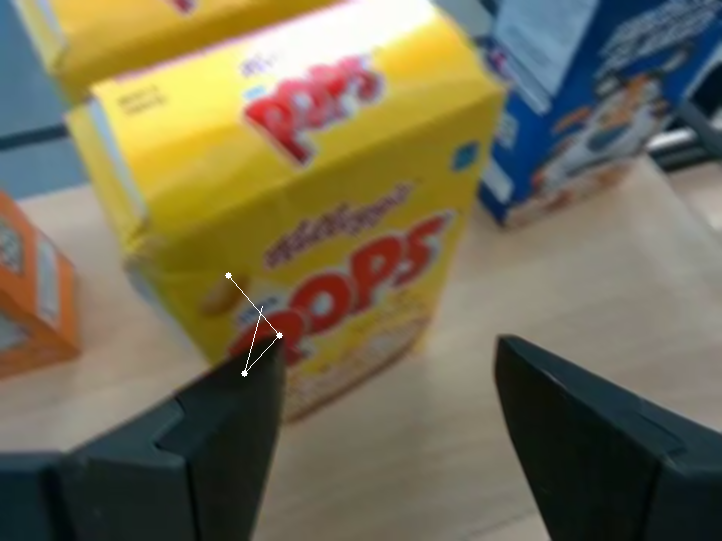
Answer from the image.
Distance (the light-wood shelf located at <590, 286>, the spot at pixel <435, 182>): 138 mm.
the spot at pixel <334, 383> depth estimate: 167 mm.
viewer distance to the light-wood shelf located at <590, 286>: 209 mm.
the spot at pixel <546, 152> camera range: 182 mm.
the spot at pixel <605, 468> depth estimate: 68 mm.
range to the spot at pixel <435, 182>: 100 mm.
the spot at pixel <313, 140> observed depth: 79 mm.
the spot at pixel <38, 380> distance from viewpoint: 182 mm.
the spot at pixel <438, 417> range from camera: 179 mm.
